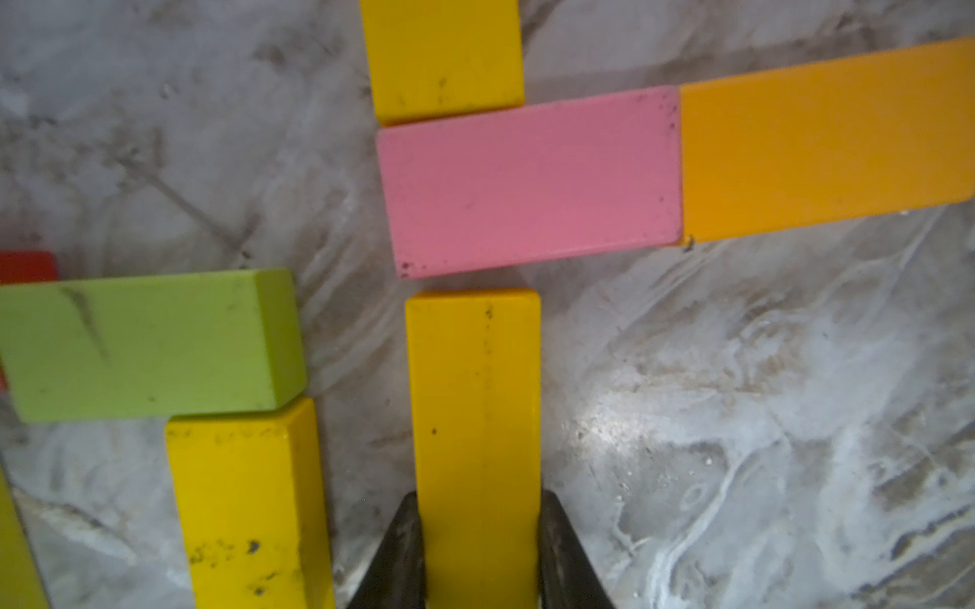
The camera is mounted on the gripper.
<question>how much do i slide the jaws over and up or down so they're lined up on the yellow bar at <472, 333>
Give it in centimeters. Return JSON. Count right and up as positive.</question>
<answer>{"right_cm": -0.2, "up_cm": 5.2}</answer>
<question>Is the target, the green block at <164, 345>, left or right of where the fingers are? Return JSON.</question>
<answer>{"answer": "left"}</answer>
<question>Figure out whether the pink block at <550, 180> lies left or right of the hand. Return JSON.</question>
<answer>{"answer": "right"}</answer>
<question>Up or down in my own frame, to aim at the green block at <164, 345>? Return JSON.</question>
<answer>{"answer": "up"}</answer>
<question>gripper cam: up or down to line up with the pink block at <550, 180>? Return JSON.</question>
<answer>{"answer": "up"}</answer>
